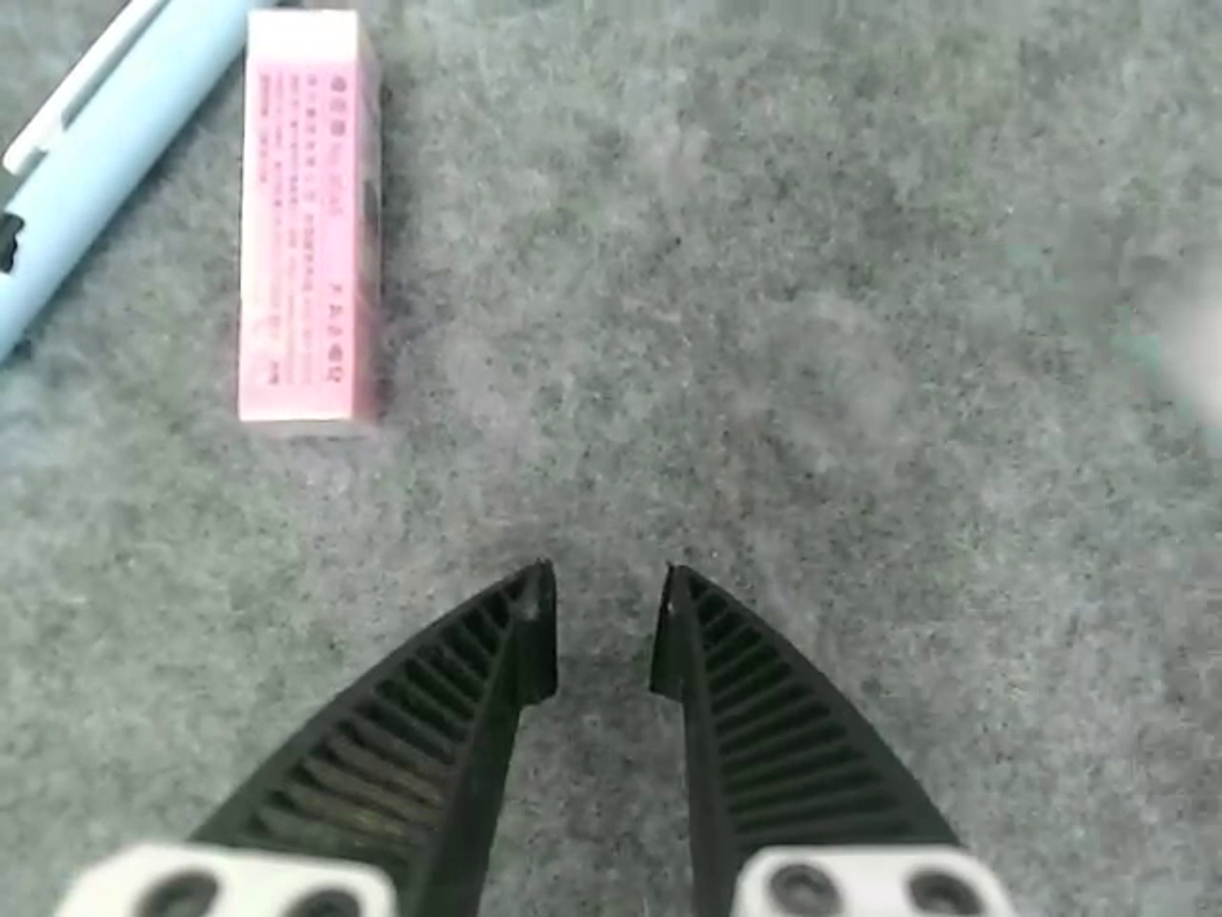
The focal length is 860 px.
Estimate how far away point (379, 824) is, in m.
0.08
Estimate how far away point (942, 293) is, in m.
0.15
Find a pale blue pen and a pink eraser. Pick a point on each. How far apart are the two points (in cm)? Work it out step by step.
Pale blue pen: pixel (86, 151), depth ≈ 12.3 cm
Pink eraser: pixel (312, 161), depth ≈ 12.1 cm
Difference across the image ≈ 3.3 cm
Depth difference = 12.3 − 12.1 = 0.2 cm
Distance = √(difference across the image² + depth difference²) = √(3.3² + 0.2²) = 3.3 cm
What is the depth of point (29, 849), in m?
0.12
